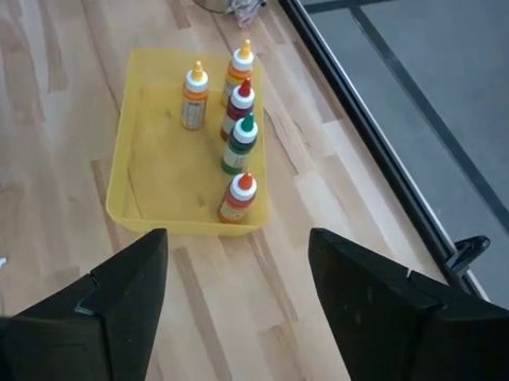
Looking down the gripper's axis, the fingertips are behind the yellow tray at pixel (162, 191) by 34.0 cm.
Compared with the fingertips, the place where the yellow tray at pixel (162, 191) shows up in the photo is higher.
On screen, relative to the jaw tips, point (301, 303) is lower.
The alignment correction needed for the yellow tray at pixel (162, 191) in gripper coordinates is 7.9 cm to the left and 11.3 cm down.
